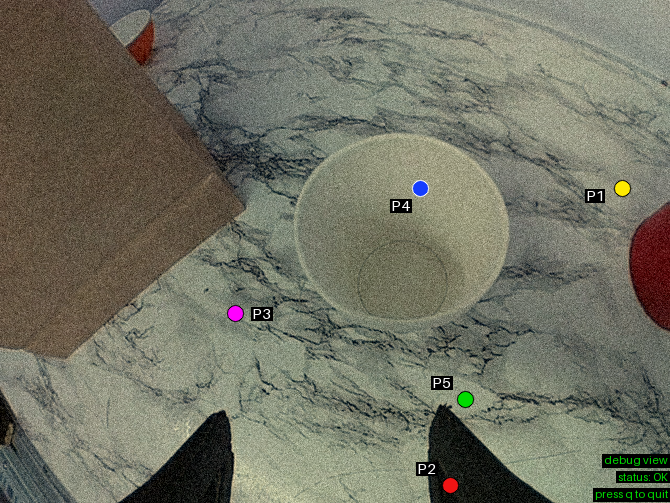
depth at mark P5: 223 millimetres
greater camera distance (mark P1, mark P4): Mark P1
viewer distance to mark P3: 281 millimetres
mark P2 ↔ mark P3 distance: 230 millimetres
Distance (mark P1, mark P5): 231 millimetres
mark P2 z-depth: 77 millimetres
